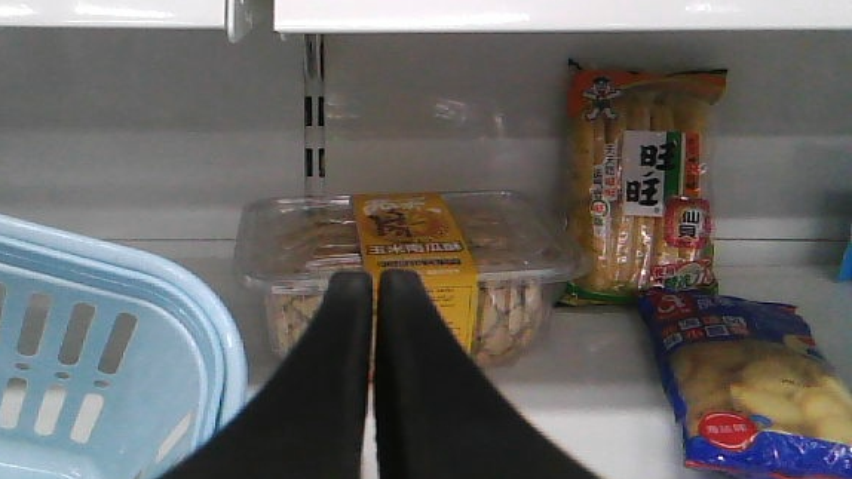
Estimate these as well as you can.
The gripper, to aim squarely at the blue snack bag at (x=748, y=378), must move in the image down.
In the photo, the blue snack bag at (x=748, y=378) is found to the right of the gripper.
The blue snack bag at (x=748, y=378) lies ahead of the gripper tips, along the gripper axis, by 26.4 centimeters.
